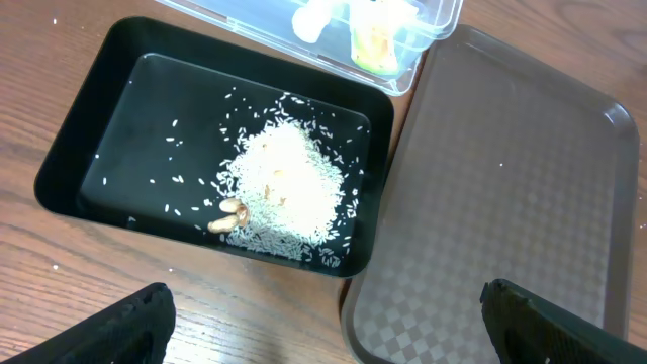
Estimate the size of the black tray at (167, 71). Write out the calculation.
Real size ≈ 27.2 cm
Opposite edges: (71, 108), (382, 181)
Size in pixels = √((382 − 71)² + (181 − 108)²) = 319 px
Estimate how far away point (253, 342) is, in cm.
28.7
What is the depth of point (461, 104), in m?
0.392
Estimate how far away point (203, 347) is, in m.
0.278
